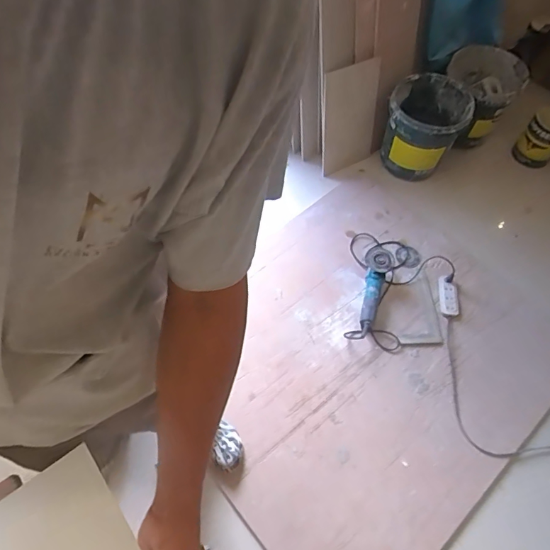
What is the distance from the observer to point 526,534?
1188 mm

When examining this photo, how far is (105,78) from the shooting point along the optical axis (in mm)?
193

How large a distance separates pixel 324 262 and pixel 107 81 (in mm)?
1402

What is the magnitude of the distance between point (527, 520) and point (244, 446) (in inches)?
33.28

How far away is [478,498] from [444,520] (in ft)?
0.402

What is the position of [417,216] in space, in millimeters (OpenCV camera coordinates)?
(573, -236, 1682)

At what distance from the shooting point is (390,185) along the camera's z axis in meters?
1.725

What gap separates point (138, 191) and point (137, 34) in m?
0.088

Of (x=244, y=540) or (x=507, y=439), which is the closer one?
(x=244, y=540)

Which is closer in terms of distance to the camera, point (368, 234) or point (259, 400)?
point (259, 400)

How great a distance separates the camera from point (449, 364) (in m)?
1.374

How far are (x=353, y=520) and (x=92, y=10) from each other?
4.351 feet

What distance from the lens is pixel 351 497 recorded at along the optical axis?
1212mm

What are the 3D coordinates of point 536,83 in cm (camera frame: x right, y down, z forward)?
(114.8, -84.1, 183.0)

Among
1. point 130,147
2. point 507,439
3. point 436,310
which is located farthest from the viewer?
point 436,310

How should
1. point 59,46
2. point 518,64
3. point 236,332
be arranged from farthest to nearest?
point 518,64, point 236,332, point 59,46

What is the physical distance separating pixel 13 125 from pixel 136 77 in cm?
5.9

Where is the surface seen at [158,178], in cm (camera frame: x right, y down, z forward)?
(-7.0, -5.8, 25.1)

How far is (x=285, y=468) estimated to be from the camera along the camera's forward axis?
1.235 meters

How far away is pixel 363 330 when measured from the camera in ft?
4.614

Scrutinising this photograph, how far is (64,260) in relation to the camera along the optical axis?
11.22 inches

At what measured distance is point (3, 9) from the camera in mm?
153

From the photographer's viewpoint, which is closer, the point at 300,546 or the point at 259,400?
the point at 300,546
